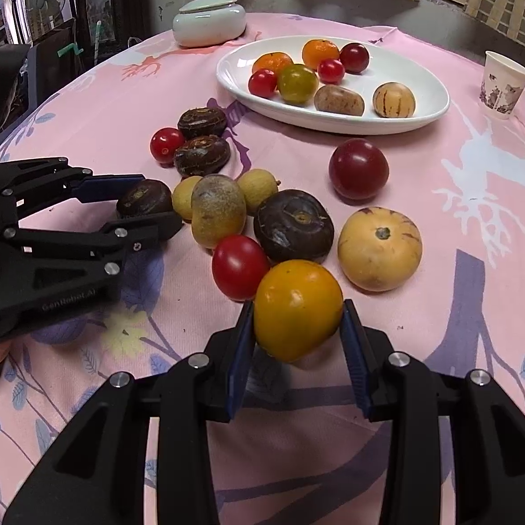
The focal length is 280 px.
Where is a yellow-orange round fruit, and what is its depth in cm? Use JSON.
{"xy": [299, 298], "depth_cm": 10.0}
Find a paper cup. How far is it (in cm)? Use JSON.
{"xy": [504, 81], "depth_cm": 23.9}
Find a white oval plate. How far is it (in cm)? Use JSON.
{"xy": [387, 67], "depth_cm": 30.6}
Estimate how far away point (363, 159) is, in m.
0.164
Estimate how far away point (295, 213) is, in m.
0.148
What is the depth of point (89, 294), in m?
0.088
